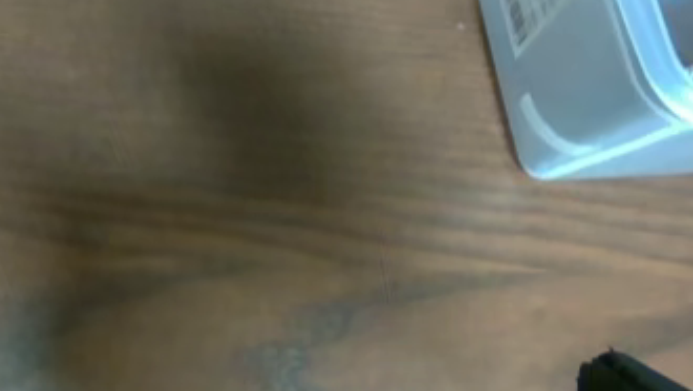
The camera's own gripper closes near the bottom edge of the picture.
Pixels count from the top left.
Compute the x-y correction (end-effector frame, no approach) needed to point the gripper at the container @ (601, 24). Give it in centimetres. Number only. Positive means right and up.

[9.6, 2.0]

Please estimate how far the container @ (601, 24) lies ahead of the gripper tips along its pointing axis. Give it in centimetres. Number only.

10.9

